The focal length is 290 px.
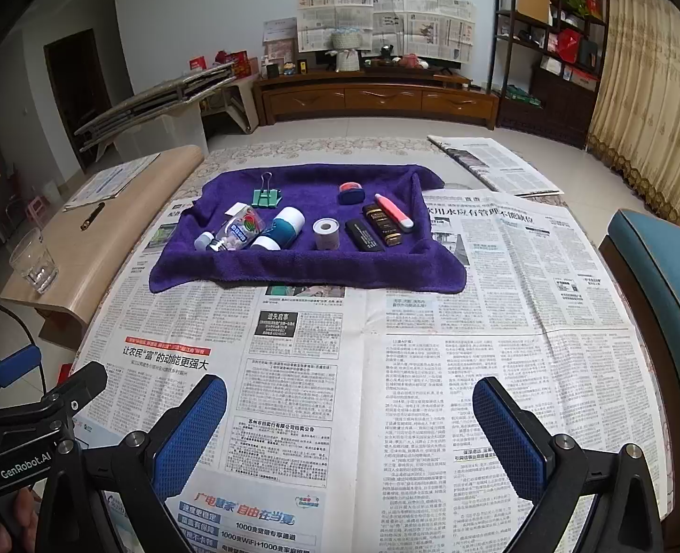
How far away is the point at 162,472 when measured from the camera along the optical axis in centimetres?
5.4

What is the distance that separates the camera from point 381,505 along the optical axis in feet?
0.55

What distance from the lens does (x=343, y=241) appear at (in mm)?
358

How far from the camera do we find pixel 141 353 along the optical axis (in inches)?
10.56

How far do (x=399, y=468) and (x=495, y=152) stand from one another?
2.140ft

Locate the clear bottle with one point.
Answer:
(239, 230)

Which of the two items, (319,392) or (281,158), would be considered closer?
(319,392)

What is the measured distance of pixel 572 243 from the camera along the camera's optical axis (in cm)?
34.7

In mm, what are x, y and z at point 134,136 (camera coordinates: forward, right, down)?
(1191, -1159, -811)

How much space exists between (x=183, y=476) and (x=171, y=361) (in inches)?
9.35

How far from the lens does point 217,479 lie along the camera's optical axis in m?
0.18

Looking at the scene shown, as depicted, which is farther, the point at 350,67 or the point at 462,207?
the point at 350,67

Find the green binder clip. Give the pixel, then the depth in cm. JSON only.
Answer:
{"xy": [265, 197], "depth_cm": 42.0}

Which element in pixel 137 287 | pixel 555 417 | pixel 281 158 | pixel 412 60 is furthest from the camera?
pixel 412 60

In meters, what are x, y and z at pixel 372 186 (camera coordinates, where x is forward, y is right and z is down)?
(0.436, 0.050, -0.141)

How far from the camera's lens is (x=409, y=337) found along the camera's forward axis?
0.27 m

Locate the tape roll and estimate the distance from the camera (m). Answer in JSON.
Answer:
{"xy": [327, 233], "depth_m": 0.325}

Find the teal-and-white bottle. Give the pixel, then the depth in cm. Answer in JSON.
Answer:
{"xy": [281, 230], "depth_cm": 33.2}

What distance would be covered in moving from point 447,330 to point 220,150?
0.67 metres

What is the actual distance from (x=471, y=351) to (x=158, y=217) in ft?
1.79

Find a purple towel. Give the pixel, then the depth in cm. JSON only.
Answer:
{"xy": [307, 266], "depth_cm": 30.4}

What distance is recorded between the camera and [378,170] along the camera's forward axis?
1.400ft
